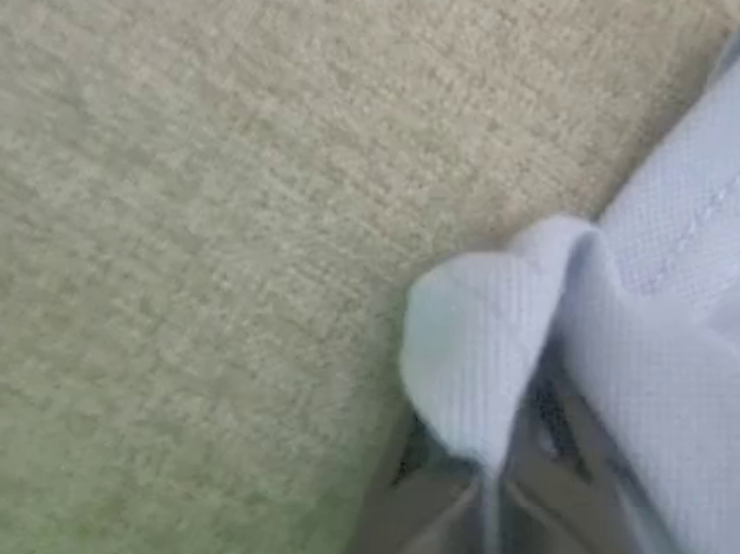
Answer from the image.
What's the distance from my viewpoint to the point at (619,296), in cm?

around 10.5 cm

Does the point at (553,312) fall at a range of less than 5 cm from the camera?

no

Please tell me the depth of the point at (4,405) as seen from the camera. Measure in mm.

around 89 mm

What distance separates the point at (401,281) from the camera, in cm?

around 10.0 cm

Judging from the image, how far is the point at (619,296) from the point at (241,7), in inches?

around 2.2 in

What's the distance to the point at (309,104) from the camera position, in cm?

around 10.0 cm

